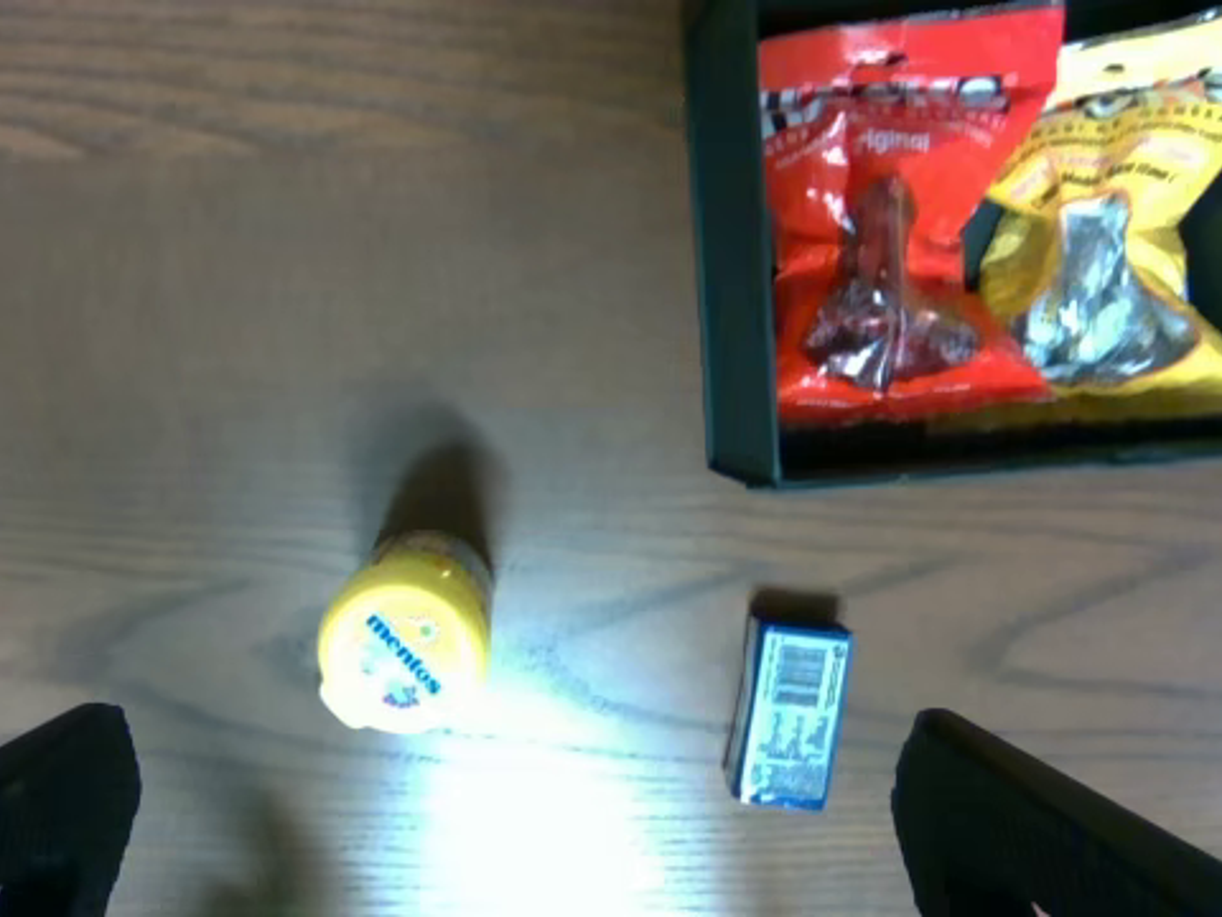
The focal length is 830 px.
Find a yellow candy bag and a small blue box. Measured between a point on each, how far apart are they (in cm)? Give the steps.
Yellow candy bag: at (1167, 87), depth: about 28.7 cm
Small blue box: at (798, 658), depth: about 33.6 cm
Offset across the image: about 24.0 cm
Depth offset = 33.6 - 28.7 = 4.9 cm
Straight-line distance = sqrt(offset across the image^2 + depth offset^2) = sqrt(24.0^2 + 4.9^2) = 24.5 cm
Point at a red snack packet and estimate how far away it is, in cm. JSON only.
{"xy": [905, 98], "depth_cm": 29.0}
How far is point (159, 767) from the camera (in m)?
0.365
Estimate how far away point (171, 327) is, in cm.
34.8
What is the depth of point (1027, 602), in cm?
35.7
